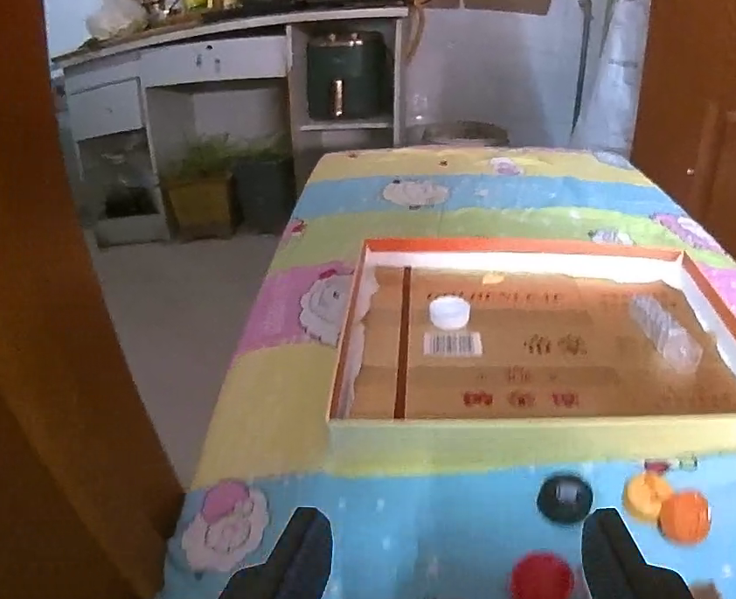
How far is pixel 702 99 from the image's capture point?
27.95 inches

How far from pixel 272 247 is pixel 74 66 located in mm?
997

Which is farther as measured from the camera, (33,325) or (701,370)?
(701,370)

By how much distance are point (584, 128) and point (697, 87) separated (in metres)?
0.79

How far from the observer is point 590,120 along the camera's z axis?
4.753 feet

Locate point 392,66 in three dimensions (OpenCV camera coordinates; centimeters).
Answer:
(5.2, -75.6, 163.9)

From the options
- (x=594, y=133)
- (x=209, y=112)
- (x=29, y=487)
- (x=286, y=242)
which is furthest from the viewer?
(x=209, y=112)

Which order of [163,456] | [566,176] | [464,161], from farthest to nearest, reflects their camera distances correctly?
[464,161] → [566,176] → [163,456]

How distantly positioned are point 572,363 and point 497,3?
1.89 meters

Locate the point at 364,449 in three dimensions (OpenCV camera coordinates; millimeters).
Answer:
(-3, 83, 293)

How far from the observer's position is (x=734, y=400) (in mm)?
307

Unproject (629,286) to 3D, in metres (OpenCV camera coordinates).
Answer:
(0.236, -0.017, 0.451)

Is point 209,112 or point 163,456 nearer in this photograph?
point 163,456

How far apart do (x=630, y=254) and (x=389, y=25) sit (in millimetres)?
1378

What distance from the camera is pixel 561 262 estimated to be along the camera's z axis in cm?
46.8

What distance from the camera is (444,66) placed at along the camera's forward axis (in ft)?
6.41

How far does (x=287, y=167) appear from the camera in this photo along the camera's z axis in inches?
69.93

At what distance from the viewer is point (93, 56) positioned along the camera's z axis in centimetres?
150.5

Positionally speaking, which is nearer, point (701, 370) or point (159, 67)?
point (701, 370)

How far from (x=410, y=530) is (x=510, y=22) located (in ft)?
6.68

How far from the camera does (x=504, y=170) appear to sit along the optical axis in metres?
0.74

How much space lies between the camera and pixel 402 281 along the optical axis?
47.5 centimetres

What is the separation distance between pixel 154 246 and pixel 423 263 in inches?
65.87
